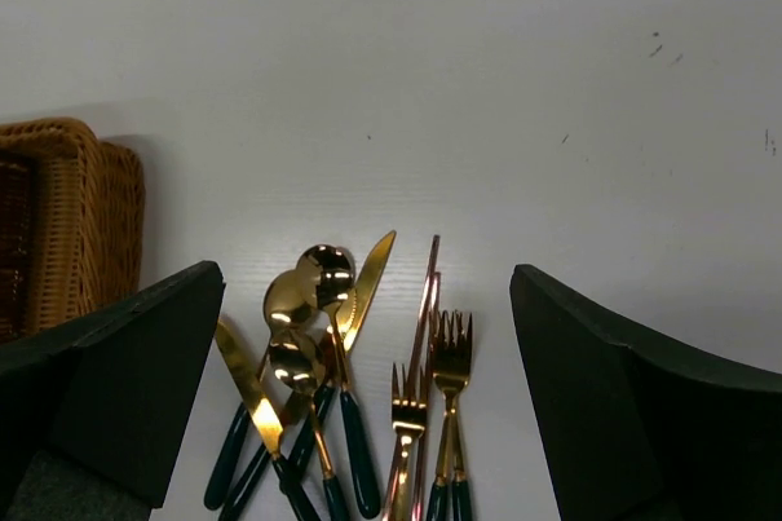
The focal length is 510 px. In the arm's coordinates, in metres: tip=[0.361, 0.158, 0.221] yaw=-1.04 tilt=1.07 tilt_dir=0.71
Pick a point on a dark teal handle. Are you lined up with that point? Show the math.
Dark teal handle: at (365, 481)
Where the gripper would land if lowered vertically: (469, 288)
Error right in the image: about -0.069 m
Error up in the image: about -0.127 m
Image right, in the arm's axes = (cos(yaw), sin(yaw)) = (cos(-1.04), sin(-1.04)) = (0.506, -0.862)
Image up, in the arm's axes = (-sin(yaw), cos(yaw)) = (0.862, 0.506)
Move = error right * image right + error up * image up = -0.069 * (0.506, -0.862) + (-0.127) * (0.862, 0.506) = (-0.144, -0.005) m
Goal = tip + move = (0.361, 0.158) + (-0.144, -0.005) = (0.217, 0.153) m
Distance to move = sqrt((-0.144)^2 + (-0.005)^2) = 0.144 m
Lined up (within 0.02 m)? 0.144 >= 0.02, so no
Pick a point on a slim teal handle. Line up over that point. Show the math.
Slim teal handle: at (459, 490)
Where the gripper would land if lowered vertically: (469, 288)
Error right in the image: about -0.007 m
Error up in the image: about -0.127 m
Image right, in the arm's axes = (cos(yaw), sin(yaw)) = (cos(-1.04), sin(-1.04)) = (0.506, -0.862)
Image up, in the arm's axes = (-sin(yaw), cos(yaw)) = (0.862, 0.506)
Move = error right * image right + error up * image up = -0.007 * (0.506, -0.862) + (-0.127) * (0.862, 0.506) = (-0.113, -0.058) m
Goal = tip + move = (0.361, 0.158) + (-0.113, -0.058) = (0.248, 0.100) m
Distance to move = sqrt((-0.113)^2 + (-0.058)^2) = 0.127 m
Already lined up (within 0.02 m)? 0.127 >= 0.02, so no
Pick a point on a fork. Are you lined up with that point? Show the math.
Fork: at (451, 348)
Where the gripper would land if lowered vertically: (469, 288)
Error right in the image: about -0.011 m
Error up in the image: about -0.039 m
Image right, in the arm's axes = (cos(yaw), sin(yaw)) = (cos(-1.04), sin(-1.04)) = (0.506, -0.862)
Image up, in the arm's axes = (-sin(yaw), cos(yaw)) = (0.862, 0.506)
Move = error right * image right + error up * image up = -0.011 * (0.506, -0.862) + (-0.039) * (0.862, 0.506) = (-0.039, -0.010) m
Goal = tip + move = (0.361, 0.158) + (-0.039, -0.010) = (0.322, 0.148) m
Distance to move = sqrt((-0.039)^2 + (-0.010)^2) = 0.040 m
Lined up (within 0.02 m)? 0.040 >= 0.02, so no
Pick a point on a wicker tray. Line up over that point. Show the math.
Wicker tray: at (80, 220)
Where the gripper would land if lowered vertically: (469, 288)
Error right in the image: about -0.266 m
Error up in the image: about 0.046 m
Image right, in the arm's axes = (cos(yaw), sin(yaw)) = (cos(-1.04), sin(-1.04)) = (0.506, -0.862)
Image up, in the arm's axes = (-sin(yaw), cos(yaw)) = (0.862, 0.506)
Move = error right * image right + error up * image up = -0.266 * (0.506, -0.862) + 0.046 * (0.862, 0.506) = (-0.095, 0.253) m
Goal = tip + move = (0.361, 0.158) + (-0.095, 0.253) = (0.266, 0.411) m
Distance to move = sqrt((-0.095)^2 + 0.253^2) = 0.270 m
Already lined up (within 0.02 m)? 0.270 >= 0.02, so no
